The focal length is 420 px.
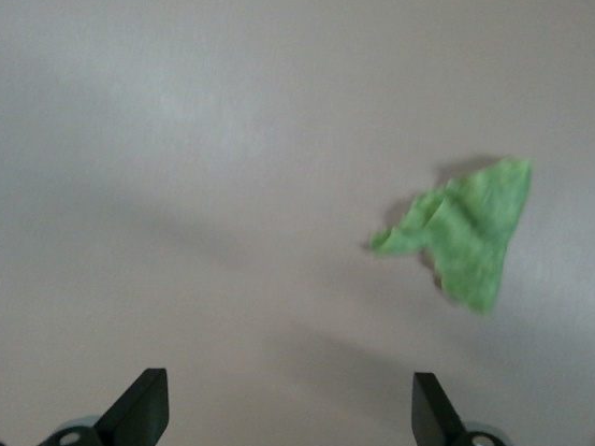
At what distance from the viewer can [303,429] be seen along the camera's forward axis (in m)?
0.333

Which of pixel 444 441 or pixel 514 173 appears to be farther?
pixel 514 173

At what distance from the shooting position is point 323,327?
327 mm

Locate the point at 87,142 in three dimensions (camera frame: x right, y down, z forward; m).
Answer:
(-0.161, -0.062, 0.327)

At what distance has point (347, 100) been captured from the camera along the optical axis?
31.5cm

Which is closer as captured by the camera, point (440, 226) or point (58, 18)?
point (440, 226)

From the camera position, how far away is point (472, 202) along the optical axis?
0.294 metres

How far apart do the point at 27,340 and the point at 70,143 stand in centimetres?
16.1

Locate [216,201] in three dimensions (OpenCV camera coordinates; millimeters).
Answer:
(-62, -16, 325)

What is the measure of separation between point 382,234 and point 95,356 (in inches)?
9.82

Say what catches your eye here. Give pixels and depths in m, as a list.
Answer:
- lettuce (462,231): 0.296 m

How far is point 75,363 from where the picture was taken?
0.339 meters

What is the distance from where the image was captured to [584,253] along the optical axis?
312 mm

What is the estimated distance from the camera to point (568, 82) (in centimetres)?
30.5

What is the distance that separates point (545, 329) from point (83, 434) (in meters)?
0.328

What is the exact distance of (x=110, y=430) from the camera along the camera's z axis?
0.116 metres

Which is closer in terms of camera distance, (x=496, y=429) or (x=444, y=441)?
(x=444, y=441)

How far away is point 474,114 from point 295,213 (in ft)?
0.508
